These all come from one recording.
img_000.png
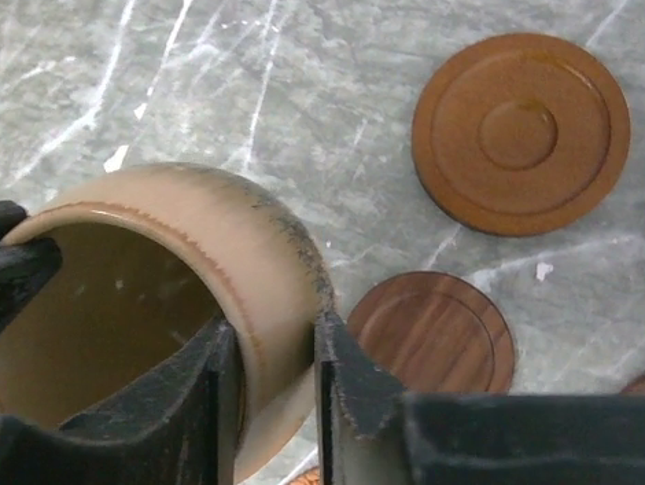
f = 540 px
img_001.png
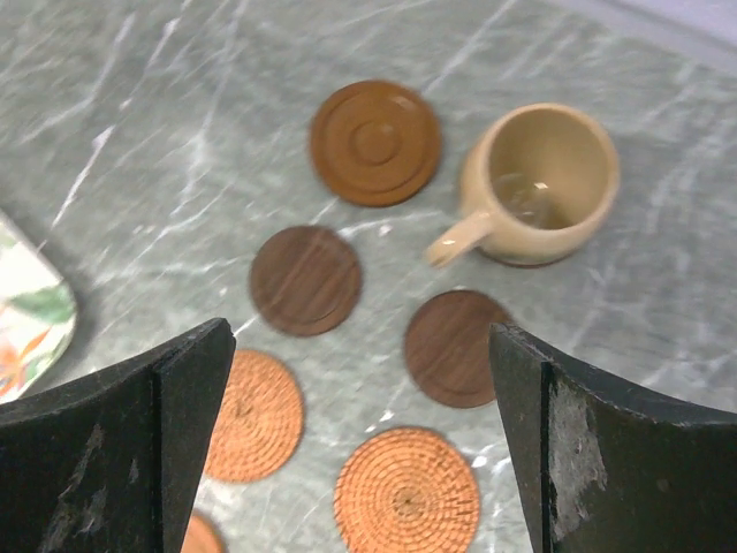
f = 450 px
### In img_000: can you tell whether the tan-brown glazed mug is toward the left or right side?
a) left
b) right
a) left

